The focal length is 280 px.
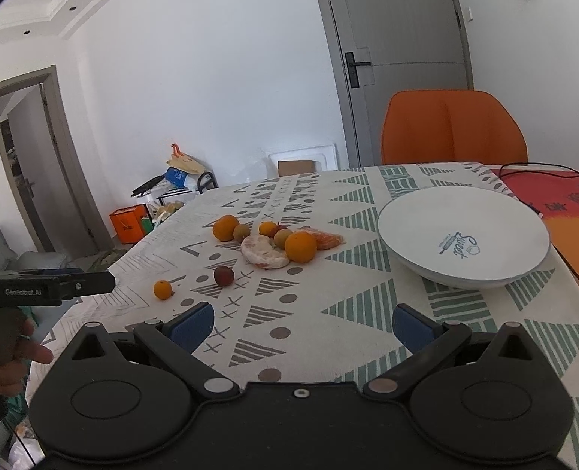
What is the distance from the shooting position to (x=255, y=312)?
275 mm

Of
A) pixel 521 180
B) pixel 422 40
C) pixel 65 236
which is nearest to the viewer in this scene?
pixel 521 180

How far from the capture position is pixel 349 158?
1.75 metres

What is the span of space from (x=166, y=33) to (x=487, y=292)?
91.18 inches

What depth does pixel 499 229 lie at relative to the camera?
271 millimetres

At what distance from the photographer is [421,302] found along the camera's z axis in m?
0.23

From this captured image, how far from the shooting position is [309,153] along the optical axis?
5.852 feet

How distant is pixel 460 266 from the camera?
0.25 meters

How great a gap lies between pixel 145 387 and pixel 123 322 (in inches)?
12.29

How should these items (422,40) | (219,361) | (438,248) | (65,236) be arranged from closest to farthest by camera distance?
1. (219,361)
2. (438,248)
3. (422,40)
4. (65,236)

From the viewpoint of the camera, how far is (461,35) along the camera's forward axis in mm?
1127

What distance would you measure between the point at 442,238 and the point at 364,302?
5.39 inches

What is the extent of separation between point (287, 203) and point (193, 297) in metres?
0.25

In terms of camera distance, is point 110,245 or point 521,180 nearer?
point 521,180

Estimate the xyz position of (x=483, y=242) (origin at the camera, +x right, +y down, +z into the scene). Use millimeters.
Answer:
(227, 8, 272)

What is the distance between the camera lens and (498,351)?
58 millimetres

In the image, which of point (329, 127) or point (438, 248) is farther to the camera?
point (329, 127)

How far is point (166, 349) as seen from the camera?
0.07 meters

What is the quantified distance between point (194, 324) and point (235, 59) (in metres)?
1.92

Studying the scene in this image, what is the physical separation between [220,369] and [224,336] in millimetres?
40

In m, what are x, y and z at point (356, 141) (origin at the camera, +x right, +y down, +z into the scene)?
(0.421, -0.599, 1.678)

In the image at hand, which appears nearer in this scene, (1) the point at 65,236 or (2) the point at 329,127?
(2) the point at 329,127

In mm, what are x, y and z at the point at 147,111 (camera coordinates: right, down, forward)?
(-1146, -988, 1881)
